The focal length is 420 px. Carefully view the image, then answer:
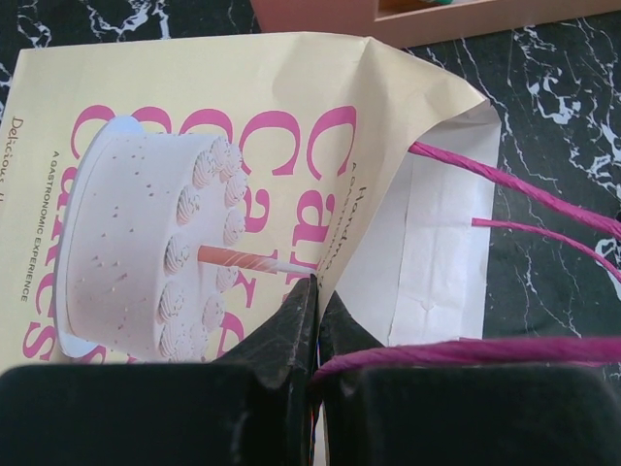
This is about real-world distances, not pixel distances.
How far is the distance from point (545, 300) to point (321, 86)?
0.237 m

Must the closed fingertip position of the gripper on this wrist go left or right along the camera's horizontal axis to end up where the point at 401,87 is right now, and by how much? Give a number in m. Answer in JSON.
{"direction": "right", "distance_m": 0.028}

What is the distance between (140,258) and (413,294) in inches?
6.43

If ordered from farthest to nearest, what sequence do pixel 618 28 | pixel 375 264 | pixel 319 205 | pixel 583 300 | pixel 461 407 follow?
1. pixel 618 28
2. pixel 583 300
3. pixel 375 264
4. pixel 319 205
5. pixel 461 407

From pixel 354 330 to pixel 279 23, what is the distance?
0.258 m

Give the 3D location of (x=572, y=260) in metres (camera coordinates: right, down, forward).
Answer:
(0.192, 0.020, 0.298)

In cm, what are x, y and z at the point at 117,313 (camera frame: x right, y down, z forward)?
(-6.3, 2.6, 13.7)

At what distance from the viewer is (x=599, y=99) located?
313mm

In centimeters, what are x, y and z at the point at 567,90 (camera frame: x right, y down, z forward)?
(19.9, -11.0, 31.7)

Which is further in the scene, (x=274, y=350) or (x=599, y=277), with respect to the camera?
(x=599, y=277)

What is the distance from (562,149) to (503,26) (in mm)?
108

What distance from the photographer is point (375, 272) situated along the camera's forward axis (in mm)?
248

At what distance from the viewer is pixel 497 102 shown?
322mm

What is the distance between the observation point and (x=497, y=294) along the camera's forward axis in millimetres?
301

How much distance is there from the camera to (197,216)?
14.6 centimetres

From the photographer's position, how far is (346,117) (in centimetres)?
15.6

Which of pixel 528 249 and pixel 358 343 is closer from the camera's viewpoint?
pixel 358 343

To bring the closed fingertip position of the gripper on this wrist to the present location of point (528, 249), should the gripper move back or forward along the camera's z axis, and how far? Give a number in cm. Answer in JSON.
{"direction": "forward", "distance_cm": 15.4}

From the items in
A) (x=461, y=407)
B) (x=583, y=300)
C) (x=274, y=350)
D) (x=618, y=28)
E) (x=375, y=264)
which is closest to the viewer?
(x=461, y=407)

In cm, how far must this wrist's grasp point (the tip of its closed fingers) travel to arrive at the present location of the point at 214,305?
3.9

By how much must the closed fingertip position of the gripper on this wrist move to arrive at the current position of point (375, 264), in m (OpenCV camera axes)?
(0.036, -0.001, 0.100)

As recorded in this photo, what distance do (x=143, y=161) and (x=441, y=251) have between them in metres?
0.175

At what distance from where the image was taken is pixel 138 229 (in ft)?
0.451

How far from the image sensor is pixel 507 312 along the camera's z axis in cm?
29.9

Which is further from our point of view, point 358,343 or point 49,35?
point 49,35

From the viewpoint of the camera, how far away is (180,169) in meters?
0.141

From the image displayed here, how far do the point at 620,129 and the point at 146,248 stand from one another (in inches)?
13.58
